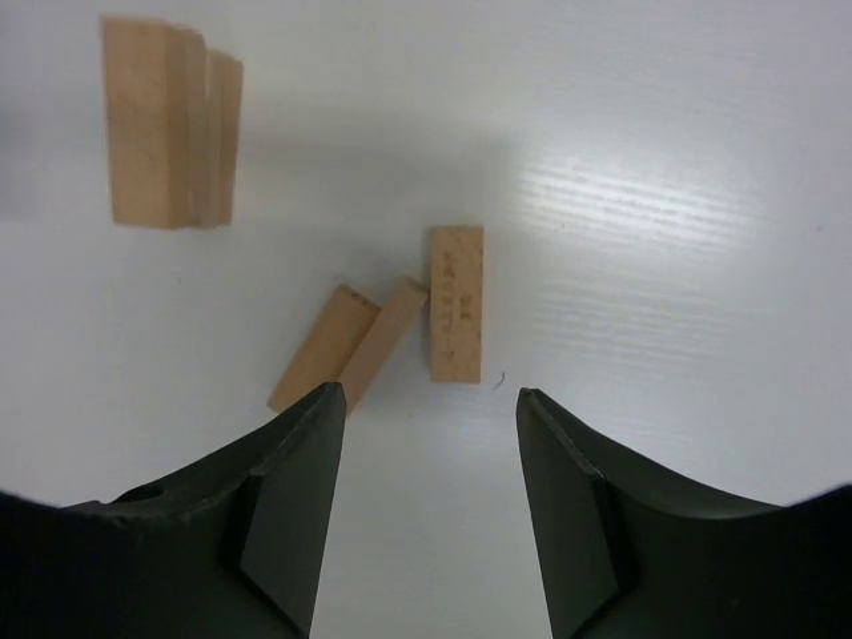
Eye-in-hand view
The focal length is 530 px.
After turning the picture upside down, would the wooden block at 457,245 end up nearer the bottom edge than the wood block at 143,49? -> no
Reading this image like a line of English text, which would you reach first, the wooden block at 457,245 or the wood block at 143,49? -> the wood block
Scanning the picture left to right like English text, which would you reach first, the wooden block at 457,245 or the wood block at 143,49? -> the wood block
